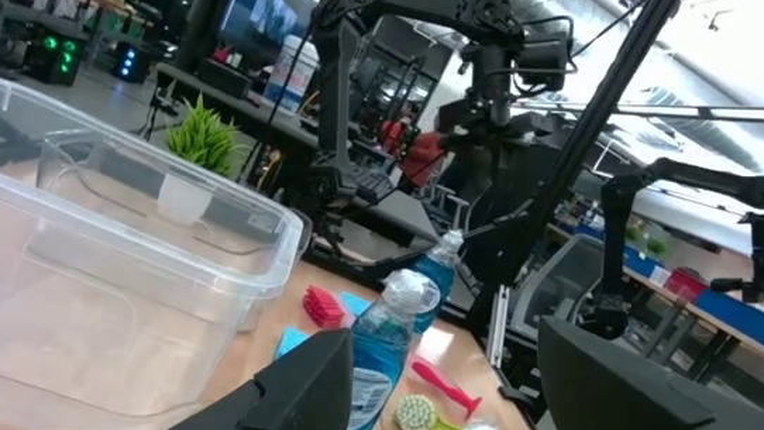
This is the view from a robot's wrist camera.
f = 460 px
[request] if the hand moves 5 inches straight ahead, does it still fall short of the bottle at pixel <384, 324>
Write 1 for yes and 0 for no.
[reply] 1
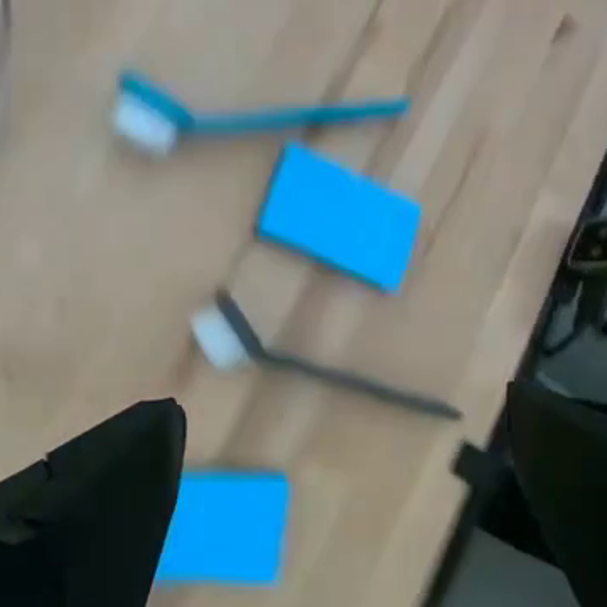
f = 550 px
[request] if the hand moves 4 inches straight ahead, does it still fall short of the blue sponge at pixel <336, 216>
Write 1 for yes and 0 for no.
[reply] 1
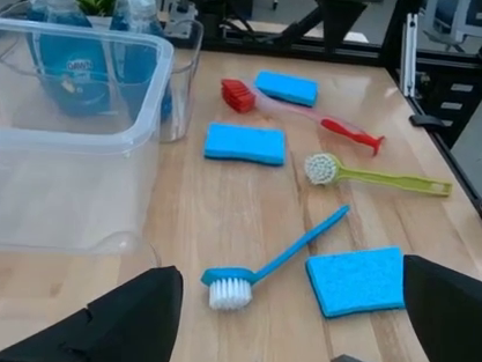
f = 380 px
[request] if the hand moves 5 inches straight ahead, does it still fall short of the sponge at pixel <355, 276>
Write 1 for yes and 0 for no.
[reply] 1
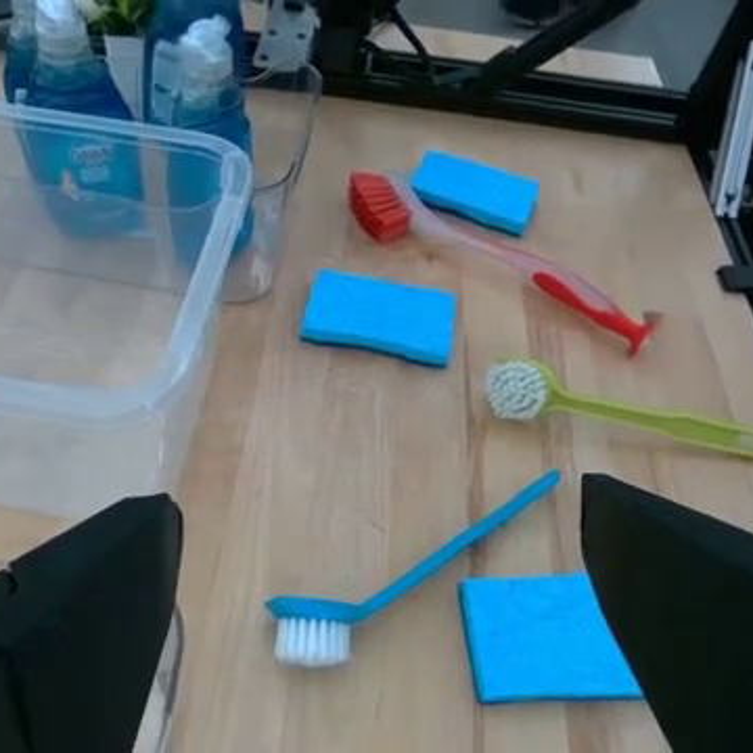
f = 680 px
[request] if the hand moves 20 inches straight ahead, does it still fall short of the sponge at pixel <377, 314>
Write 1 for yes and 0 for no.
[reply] 0
